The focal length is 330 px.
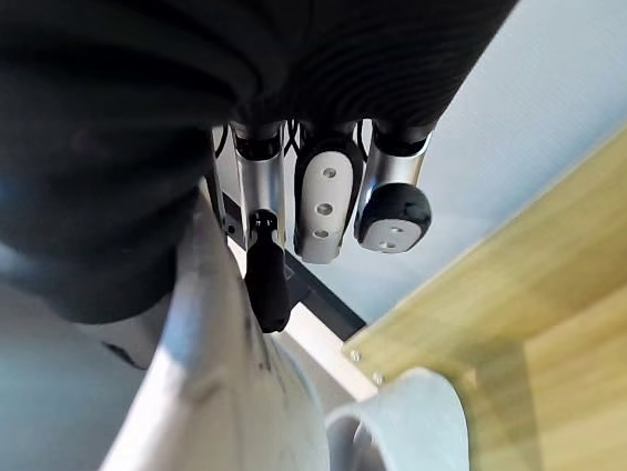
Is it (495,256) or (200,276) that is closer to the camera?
(200,276)

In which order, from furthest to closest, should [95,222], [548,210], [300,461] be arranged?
1. [548,210]
2. [300,461]
3. [95,222]

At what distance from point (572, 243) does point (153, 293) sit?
0.23m

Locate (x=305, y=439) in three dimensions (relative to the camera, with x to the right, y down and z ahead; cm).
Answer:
(-0.2, 5.3, 8.6)

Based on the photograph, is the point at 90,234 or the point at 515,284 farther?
the point at 515,284

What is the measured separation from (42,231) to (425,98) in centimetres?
7.2

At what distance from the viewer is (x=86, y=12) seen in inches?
1.34

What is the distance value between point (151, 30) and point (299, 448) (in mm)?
89

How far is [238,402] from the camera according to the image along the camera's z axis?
0.193 ft

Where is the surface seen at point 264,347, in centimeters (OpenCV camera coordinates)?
(-1.1, 2.6, 7.6)

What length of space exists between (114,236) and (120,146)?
0.61 inches

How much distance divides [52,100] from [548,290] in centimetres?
25.8

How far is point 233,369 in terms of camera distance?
5.9 centimetres

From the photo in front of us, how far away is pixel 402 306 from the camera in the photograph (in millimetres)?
254

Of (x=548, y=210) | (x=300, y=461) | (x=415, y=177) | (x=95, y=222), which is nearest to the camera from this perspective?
(x=95, y=222)

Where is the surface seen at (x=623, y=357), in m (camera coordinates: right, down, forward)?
(0.155, 0.061, 0.174)

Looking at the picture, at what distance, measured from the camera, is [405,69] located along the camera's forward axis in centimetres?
6.3

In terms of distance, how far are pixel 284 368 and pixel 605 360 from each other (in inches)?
7.43

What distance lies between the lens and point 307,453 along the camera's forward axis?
8.6 centimetres

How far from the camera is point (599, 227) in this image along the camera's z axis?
0.640 feet

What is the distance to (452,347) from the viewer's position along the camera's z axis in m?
0.26

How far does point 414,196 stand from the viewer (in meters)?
0.10

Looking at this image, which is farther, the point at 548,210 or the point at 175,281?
the point at 548,210
